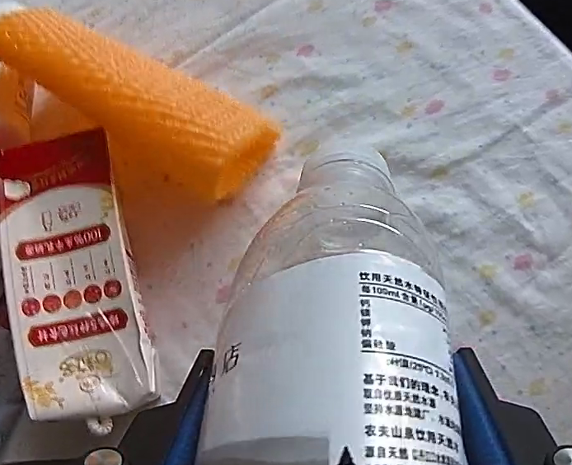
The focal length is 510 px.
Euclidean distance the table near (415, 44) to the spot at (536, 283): 12.7 centimetres
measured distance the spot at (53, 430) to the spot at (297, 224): 16.6 centimetres
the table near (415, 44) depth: 23.2 centimetres
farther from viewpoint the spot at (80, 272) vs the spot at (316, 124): The spot at (316, 124)
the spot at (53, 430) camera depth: 20.4 centimetres
